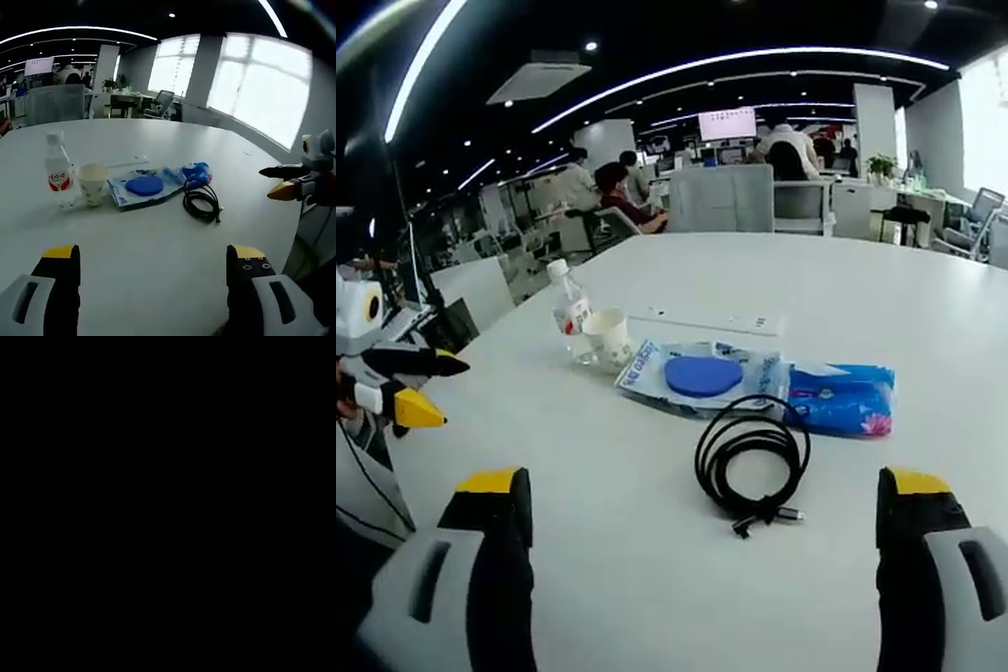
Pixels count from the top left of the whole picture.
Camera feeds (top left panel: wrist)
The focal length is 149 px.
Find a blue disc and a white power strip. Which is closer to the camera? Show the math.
Blue disc: at (145, 187), depth ~ 39.1 cm
White power strip: at (126, 164), depth ~ 48.3 cm
Depths: 39.1 < 48.3
Closer to the camera: blue disc
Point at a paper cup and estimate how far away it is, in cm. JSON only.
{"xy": [91, 183], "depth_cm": 30.0}
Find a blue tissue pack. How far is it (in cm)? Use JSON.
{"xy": [197, 171], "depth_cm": 47.5}
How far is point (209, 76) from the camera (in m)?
2.09
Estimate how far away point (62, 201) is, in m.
0.31
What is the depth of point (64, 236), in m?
0.24
